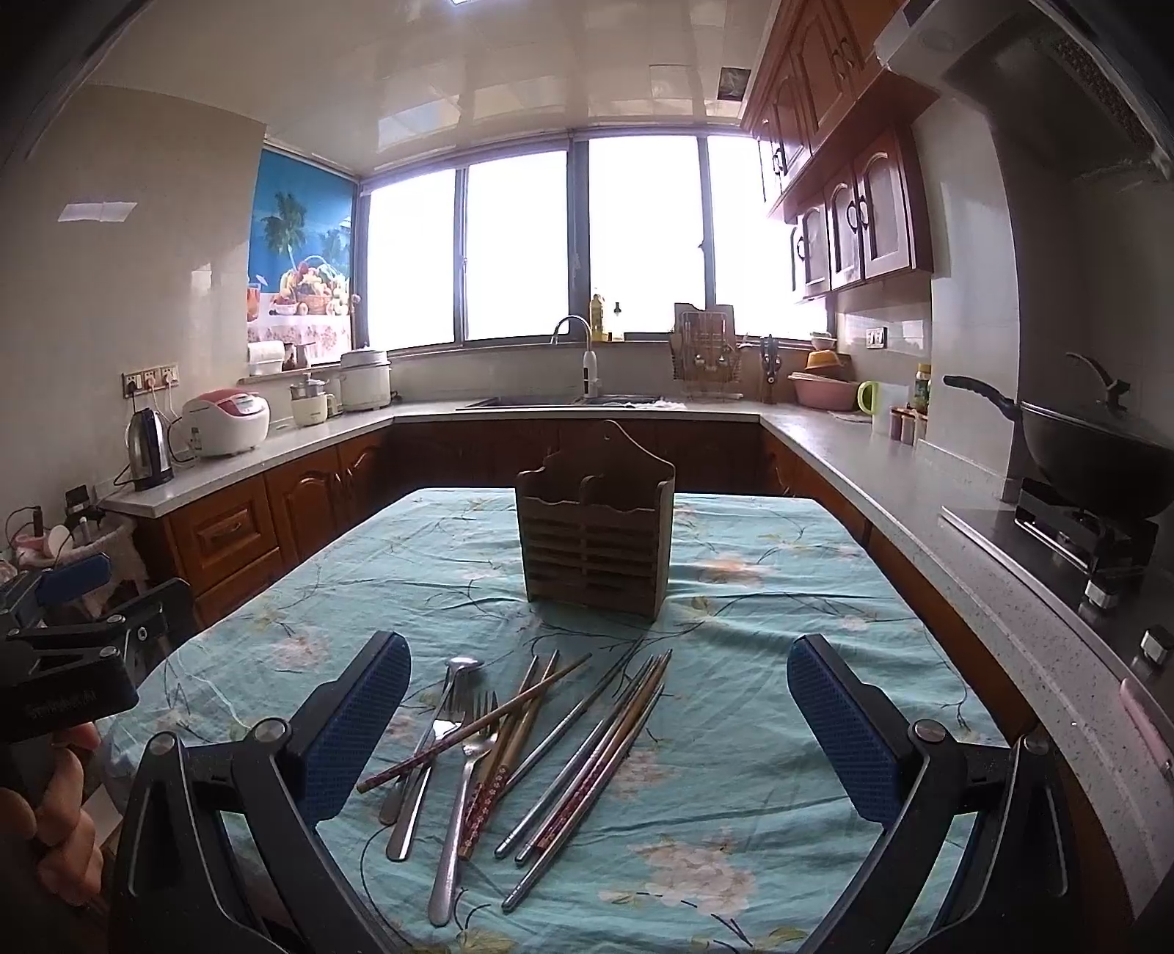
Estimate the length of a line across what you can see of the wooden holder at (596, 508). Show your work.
True size ≈ 18.7 cm
Edges: (586, 605), (600, 422)
Apparent size = √((600 - 586)² + (605 - 422)²) = 184 px
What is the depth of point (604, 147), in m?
1.830
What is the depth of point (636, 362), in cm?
202.8
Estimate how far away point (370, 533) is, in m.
0.643
